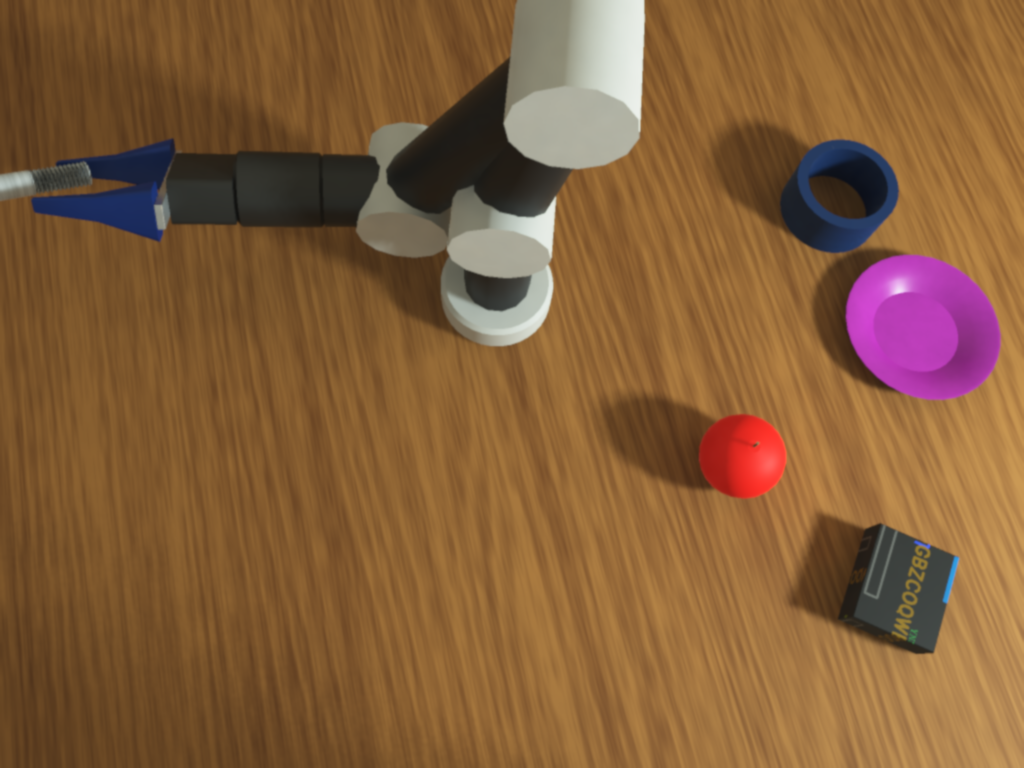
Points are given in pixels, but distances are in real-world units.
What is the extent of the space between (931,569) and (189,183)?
0.675 metres

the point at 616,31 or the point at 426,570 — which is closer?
the point at 616,31

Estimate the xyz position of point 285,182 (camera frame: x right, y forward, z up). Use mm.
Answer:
(-179, 692, 160)

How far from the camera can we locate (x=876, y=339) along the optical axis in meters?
0.821

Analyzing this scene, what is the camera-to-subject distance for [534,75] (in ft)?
1.542

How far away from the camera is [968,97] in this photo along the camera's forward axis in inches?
36.26

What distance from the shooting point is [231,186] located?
0.681 m

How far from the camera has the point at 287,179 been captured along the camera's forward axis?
2.273 feet

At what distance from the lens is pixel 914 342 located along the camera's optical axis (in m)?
0.822

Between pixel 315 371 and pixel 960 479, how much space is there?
58.7 centimetres

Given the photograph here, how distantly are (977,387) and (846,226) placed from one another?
194 mm

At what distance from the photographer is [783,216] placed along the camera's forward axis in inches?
33.84

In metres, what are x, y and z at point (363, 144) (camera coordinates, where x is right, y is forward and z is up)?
(-0.147, 0.863, 0.237)

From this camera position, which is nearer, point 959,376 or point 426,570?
point 426,570

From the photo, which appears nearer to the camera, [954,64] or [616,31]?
[616,31]

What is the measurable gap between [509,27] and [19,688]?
761 mm

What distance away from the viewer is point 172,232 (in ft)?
2.695

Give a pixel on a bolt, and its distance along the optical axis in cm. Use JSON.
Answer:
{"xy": [43, 180], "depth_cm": 69.0}

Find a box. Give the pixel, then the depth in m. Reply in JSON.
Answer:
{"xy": [899, 589], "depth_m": 0.719}
